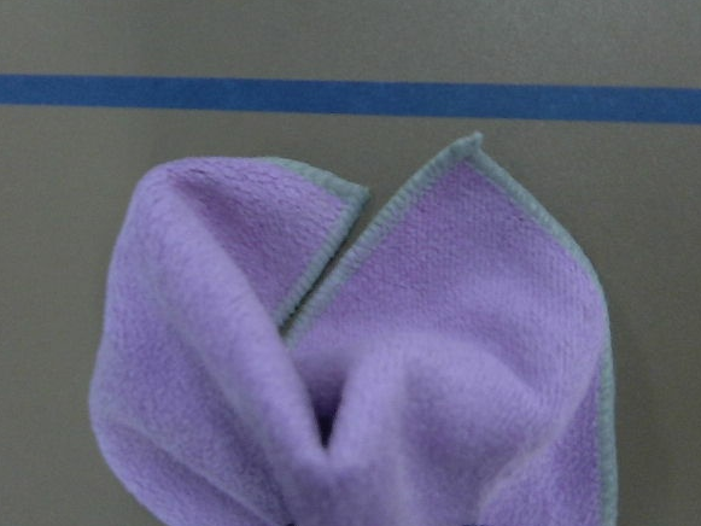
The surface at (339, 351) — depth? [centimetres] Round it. 16 centimetres
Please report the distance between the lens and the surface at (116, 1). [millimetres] 177 millimetres
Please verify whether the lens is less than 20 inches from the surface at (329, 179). Yes
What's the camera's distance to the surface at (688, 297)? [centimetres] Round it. 16 centimetres
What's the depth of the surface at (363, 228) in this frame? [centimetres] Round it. 17 centimetres
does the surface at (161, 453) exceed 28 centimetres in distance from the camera No
